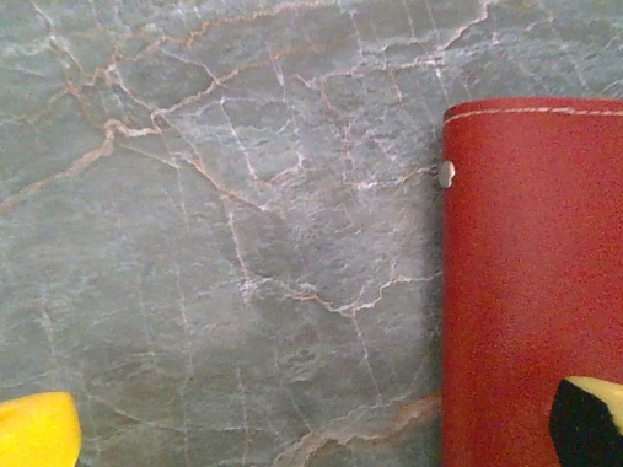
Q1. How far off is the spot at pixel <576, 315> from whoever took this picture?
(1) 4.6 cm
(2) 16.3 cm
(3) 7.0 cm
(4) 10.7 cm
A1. 4

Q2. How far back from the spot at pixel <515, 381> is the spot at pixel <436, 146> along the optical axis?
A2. 2.0 cm.

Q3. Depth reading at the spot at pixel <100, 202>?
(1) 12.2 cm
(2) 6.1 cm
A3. 1

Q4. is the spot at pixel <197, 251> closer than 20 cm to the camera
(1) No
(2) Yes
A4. 2

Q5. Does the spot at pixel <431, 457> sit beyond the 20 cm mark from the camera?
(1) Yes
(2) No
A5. 2

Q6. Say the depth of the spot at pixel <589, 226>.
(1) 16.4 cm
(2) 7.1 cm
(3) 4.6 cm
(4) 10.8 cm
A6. 4

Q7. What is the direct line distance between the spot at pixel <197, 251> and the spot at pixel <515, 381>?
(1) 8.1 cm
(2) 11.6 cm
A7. 1

